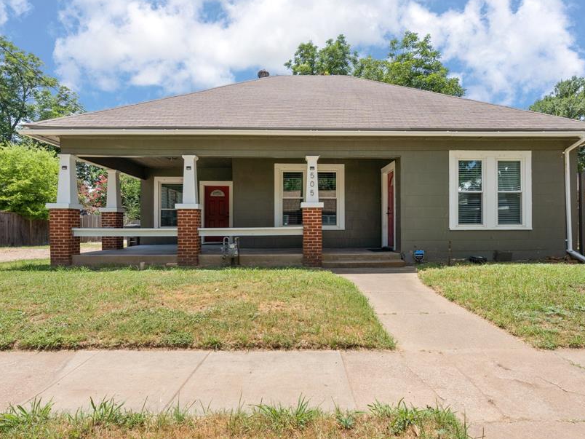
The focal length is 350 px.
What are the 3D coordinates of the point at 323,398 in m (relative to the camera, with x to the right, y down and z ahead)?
(0.24, 1.40, 2.69)

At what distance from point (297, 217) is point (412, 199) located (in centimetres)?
358

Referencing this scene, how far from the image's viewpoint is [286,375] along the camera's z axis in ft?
10.2

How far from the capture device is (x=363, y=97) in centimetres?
1102

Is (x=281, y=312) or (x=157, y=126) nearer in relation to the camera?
(x=281, y=312)

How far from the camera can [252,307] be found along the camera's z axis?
465 cm

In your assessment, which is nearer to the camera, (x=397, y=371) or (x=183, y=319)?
(x=397, y=371)

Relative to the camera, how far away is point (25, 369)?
11.0 feet

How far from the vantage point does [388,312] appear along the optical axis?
5.09 meters

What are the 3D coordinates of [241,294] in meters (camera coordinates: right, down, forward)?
(-0.76, 1.13, 5.28)

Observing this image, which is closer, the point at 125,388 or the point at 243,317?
the point at 125,388

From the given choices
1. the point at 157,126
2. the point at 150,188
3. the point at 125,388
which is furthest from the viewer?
the point at 150,188

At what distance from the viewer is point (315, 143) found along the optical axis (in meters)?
8.93

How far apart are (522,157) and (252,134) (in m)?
6.95

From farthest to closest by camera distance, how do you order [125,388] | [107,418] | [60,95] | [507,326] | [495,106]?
1. [60,95]
2. [495,106]
3. [507,326]
4. [125,388]
5. [107,418]

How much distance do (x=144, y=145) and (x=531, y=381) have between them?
8901 mm

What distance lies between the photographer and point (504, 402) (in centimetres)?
263

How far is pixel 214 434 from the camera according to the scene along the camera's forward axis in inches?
86.6

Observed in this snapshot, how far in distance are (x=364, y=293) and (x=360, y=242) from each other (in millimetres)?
4803

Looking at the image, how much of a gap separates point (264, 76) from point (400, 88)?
5259mm

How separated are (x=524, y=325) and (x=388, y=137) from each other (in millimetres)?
5753

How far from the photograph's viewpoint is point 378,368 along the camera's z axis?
3.26 meters

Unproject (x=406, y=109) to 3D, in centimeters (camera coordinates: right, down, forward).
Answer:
(325, -312, 1004)
